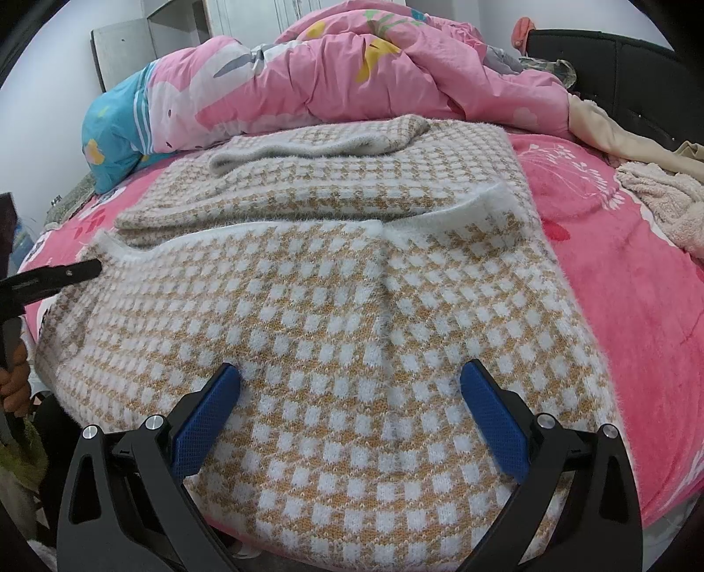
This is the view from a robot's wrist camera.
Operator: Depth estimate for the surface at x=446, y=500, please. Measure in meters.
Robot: 0.072
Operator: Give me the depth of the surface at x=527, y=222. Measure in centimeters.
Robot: 13.3
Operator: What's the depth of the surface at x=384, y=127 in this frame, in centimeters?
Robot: 24.7
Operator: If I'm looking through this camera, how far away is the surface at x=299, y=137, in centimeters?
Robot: 24.4
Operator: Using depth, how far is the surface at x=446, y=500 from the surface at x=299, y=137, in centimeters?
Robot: 30.3
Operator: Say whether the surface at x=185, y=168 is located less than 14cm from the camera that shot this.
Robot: No
